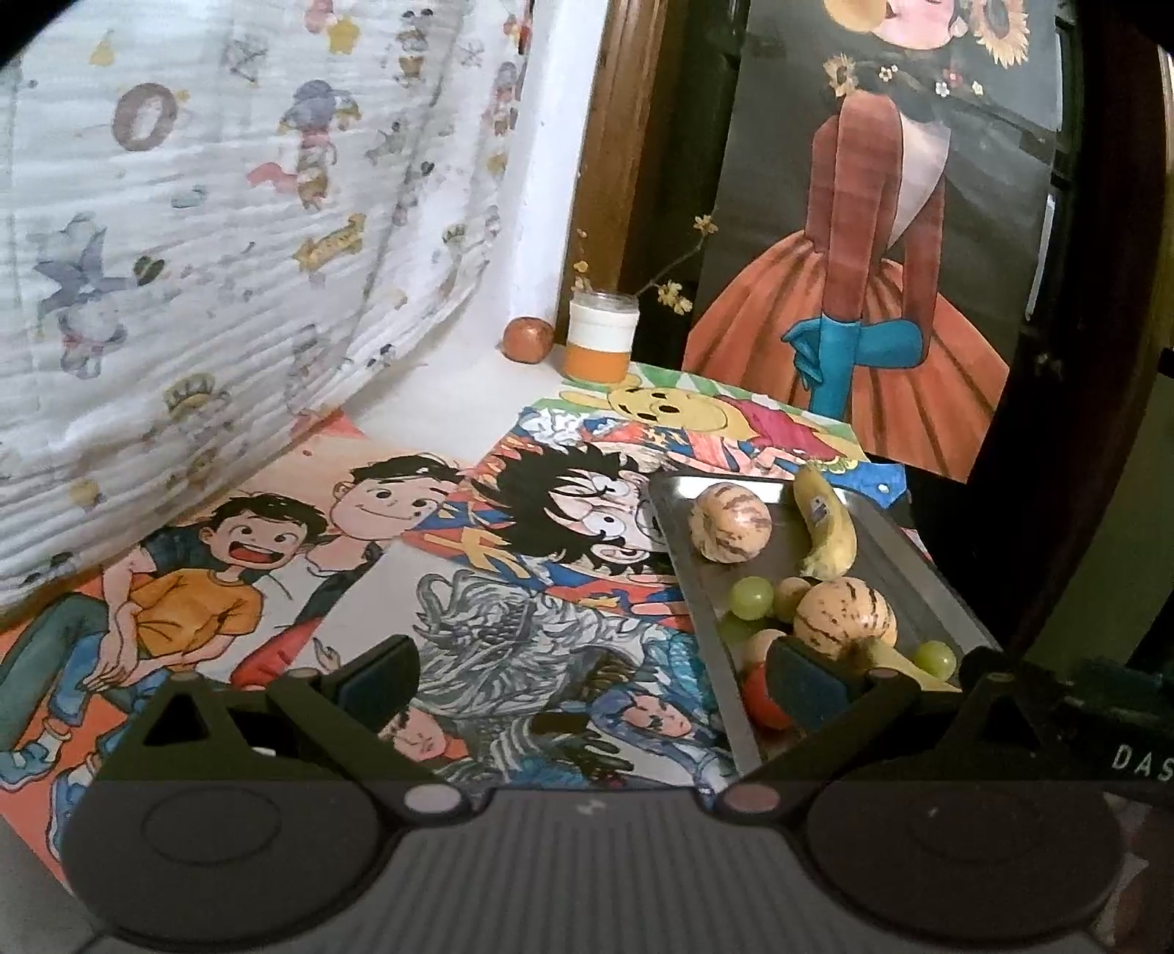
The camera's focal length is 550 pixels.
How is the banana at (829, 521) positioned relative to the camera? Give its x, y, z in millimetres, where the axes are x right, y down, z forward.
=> (164, 10, 352)
